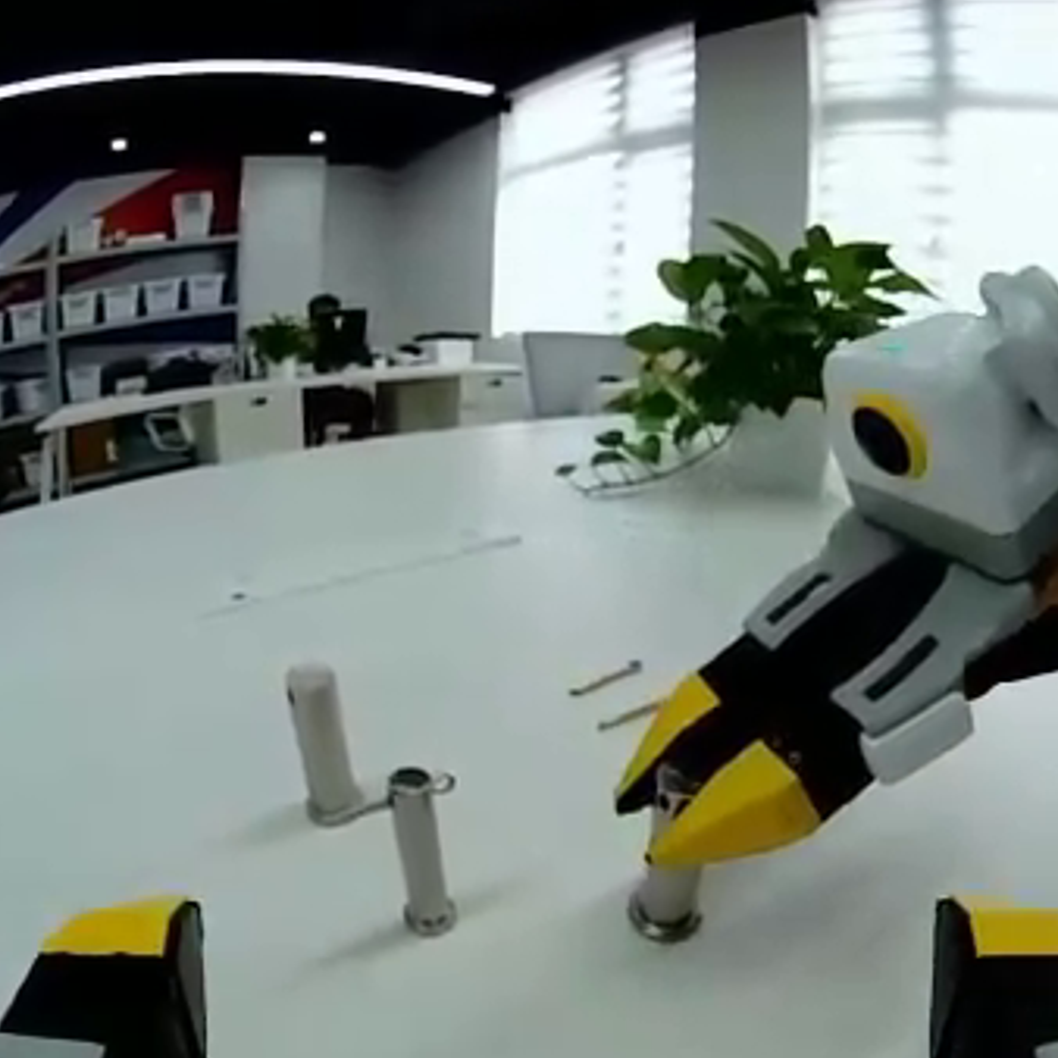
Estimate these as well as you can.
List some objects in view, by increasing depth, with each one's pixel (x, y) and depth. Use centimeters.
green potted plant: [759, 330]; 71.4 cm
white office desk: [236, 421]; 264.3 cm
green potted plant: [280, 339]; 308.6 cm
white storage bin: [26, 320]; 342.7 cm
white storage bin: [79, 308]; 367.5 cm
white storage bin: [117, 302]; 386.6 cm
white storage bin: [192, 211]; 403.2 cm

